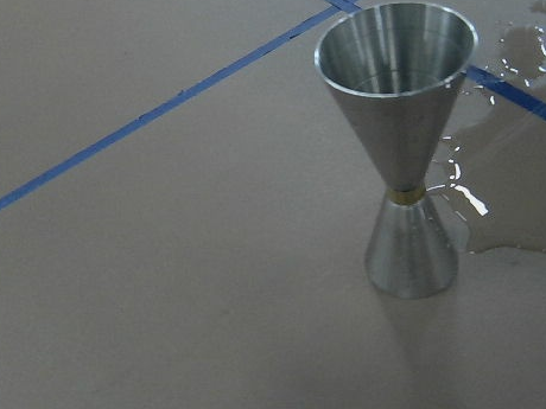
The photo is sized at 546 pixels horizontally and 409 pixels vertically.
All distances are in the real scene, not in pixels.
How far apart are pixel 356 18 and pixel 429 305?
4.95 inches

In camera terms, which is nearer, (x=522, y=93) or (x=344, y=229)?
(x=344, y=229)

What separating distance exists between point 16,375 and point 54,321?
0.095 ft

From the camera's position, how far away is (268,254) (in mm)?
273

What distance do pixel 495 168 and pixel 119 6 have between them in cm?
34.3

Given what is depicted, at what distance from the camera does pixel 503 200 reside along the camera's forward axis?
261 millimetres

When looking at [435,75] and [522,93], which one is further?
[522,93]

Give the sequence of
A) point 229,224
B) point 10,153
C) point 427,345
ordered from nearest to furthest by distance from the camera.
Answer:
point 427,345, point 229,224, point 10,153

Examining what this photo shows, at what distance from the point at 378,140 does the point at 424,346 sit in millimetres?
99

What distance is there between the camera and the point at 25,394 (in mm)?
254

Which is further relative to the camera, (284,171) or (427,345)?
(284,171)

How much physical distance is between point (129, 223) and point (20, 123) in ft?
0.47

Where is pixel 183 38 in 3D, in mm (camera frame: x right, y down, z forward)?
(-67, -125, 415)

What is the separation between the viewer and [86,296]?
0.28 meters

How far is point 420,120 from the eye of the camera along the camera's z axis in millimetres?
163

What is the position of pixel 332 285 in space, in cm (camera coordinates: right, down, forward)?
(2.8, 3.7, 25.3)

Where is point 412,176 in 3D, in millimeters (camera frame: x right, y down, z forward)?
(49, -10, 195)

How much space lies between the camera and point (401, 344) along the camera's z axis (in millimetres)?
229

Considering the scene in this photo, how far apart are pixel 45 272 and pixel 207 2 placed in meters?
0.25

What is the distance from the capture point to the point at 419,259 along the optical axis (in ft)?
0.76

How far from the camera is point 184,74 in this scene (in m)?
0.39

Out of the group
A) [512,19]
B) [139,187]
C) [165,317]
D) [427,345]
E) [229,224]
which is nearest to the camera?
[427,345]

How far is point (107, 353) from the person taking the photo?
0.26m
